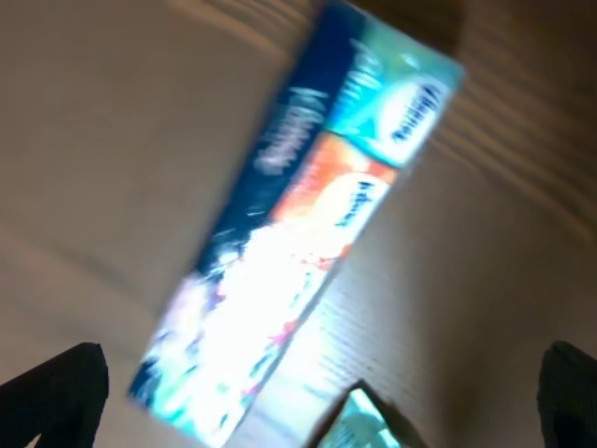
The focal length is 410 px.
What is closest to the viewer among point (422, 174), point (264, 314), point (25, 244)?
point (264, 314)

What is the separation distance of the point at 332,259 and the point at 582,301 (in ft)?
0.559

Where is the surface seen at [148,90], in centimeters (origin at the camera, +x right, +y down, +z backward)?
(-9.6, -8.6, -25.6)

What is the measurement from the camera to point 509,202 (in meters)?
0.246

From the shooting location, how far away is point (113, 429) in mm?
339

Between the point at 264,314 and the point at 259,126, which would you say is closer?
the point at 264,314

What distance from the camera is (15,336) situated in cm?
32.6

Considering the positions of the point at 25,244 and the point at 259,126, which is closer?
the point at 259,126

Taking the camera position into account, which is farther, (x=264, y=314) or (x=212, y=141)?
(x=212, y=141)

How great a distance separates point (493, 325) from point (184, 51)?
265 mm

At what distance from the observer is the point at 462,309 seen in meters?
0.269

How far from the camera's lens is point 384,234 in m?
0.262

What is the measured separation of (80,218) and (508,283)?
0.296m

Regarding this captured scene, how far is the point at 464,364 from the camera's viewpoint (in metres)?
0.279

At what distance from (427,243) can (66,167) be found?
0.251 meters

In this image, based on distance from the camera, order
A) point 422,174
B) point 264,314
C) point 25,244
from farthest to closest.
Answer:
point 25,244 → point 422,174 → point 264,314

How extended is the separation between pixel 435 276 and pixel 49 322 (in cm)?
29.8

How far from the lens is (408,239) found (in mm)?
261

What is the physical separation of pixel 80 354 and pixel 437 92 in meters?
0.168

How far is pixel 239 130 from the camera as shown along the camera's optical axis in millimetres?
255

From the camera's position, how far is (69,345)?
0.321 meters

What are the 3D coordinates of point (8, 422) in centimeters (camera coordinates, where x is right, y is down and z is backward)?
(-4.5, 3.1, -6.0)

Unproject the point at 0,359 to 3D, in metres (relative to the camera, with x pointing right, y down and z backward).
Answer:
(-0.255, 0.115, -0.335)
